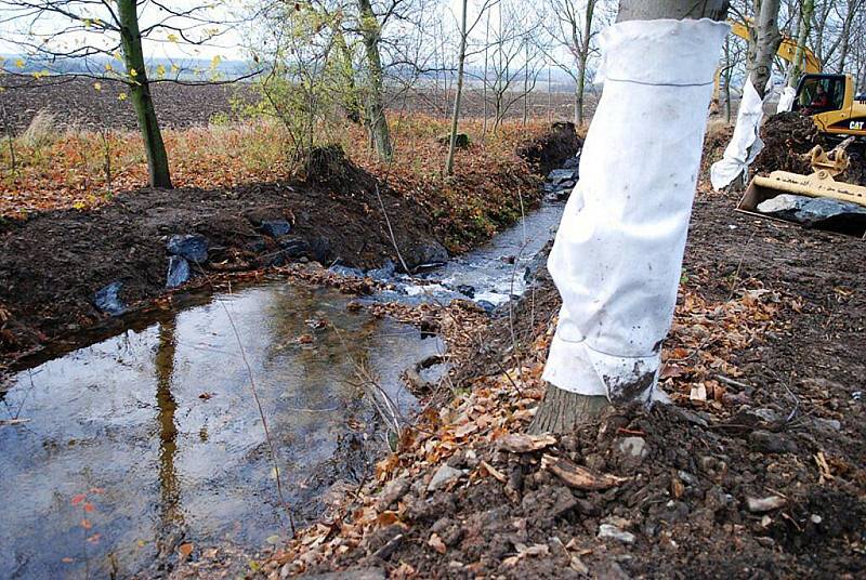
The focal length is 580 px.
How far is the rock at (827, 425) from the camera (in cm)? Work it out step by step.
Endpoints: (813, 422), (841, 426)
True size ≈ 14.8 cm
Apparent size = √((841 − 813)² + (426 − 422)²) = 28 px
Distance = focal length × true size / apparent size = 580 × 14.8 / 28 = 306.6 cm
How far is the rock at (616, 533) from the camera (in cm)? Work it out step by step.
Endpoints: (598, 530), (635, 537)
True size ≈ 14.6 cm
Apparent size = √((635 − 598)² + (537 − 530)²) = 38 px
Distance = focal length × true size / apparent size = 580 × 14.6 / 38 = 222.8 cm
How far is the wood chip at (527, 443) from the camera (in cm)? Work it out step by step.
Endpoints: (497, 440), (556, 443)
True size ≈ 27.4 cm
Apparent size = √((556 − 497)² + (443 − 440)²) = 59 px
Distance = focal length × true size / apparent size = 580 × 27.4 / 59 = 269.4 cm
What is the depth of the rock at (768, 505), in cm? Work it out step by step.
Endpoints: (746, 504), (786, 501)
True size ≈ 16.2 cm
Apparent size = √((786 − 746)² + (504 − 501)²) = 40 px
Distance = focal length × true size / apparent size = 580 × 16.2 / 40 = 234.9 cm
